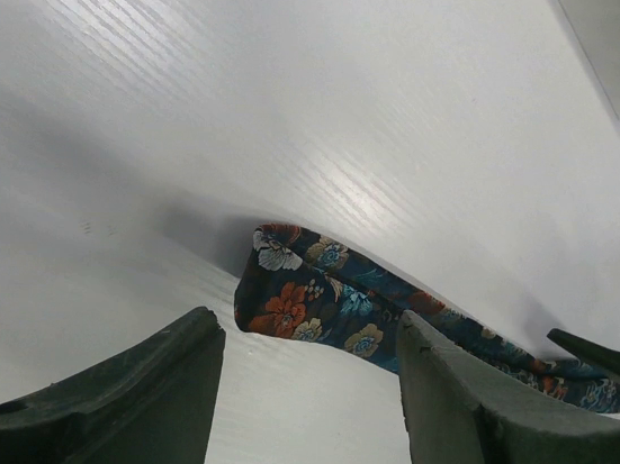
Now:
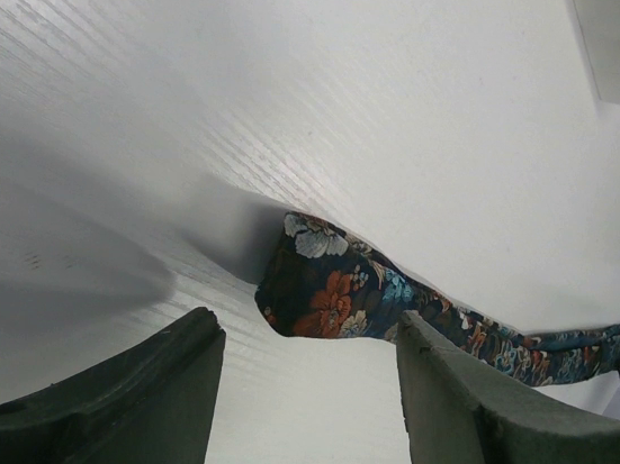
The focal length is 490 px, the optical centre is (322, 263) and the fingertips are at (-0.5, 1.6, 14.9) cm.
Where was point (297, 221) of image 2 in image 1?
[262, 239]
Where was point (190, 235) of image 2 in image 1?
[184, 237]
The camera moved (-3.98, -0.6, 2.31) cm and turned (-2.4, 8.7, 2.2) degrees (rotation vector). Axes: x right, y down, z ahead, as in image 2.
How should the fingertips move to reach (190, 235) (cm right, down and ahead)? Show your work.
In image 1: (184, 237)
Lens distortion: small
Without the rotation = (184, 237) rotated by (2.4, -8.7, -2.2) degrees = (97, 221)
Parallax in x = 97 - 190 = -93 px
Pixels from centre = 97 - 322 = -225 px
Depth = (focal length × move right - pixels from centre × move ahead) / parallax = (490 × (-3.98) - (-225) × 2.31) / (-93) = (-1950.2 - (-519.75)) / (-93) = -1430.45 / (-93) = 15.4 cm
Right of the camera = (x - centre x) × depth / focal length = (190 - 322) × 15.4 / 490 = -4.1 cm
Down from the camera = (y - centre y) × depth / focal length = (235 - 263) × 15.4 / 490 = -0.9 cm
From the fingertips = (right, down, depth) - fingertips = (-4.1, -0.9, 15.4) - (-0.5, 1.6, 14.9) = (-3.6, -2.5, 0.5) cm
Between the fingers? no
